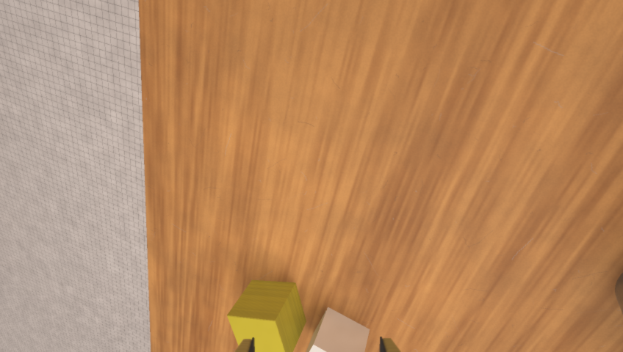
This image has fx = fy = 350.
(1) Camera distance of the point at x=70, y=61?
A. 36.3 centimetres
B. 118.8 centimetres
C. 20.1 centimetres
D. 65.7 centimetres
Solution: B.
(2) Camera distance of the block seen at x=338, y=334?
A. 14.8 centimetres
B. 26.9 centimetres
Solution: B.
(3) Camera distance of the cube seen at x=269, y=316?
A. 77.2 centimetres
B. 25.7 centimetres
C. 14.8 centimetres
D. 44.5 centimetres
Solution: B.
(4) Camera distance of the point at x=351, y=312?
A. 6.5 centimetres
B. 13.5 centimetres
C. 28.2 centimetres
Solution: C.
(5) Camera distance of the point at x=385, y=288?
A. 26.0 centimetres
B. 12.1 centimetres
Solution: A.
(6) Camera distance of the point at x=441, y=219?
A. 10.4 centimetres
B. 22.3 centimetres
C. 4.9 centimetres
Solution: B.
